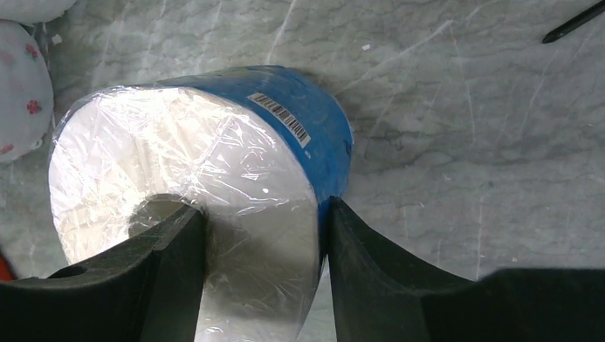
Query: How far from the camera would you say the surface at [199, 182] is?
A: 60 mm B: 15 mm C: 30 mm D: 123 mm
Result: D
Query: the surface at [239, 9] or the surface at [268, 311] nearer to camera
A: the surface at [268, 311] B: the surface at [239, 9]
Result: A
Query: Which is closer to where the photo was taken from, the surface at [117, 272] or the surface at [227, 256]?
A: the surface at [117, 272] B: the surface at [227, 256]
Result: A
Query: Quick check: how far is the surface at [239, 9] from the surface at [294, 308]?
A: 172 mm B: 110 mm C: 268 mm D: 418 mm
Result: A
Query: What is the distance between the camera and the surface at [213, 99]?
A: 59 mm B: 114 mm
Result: B
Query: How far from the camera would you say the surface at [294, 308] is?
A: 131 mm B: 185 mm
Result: A
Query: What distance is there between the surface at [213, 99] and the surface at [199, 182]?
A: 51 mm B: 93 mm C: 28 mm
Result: C
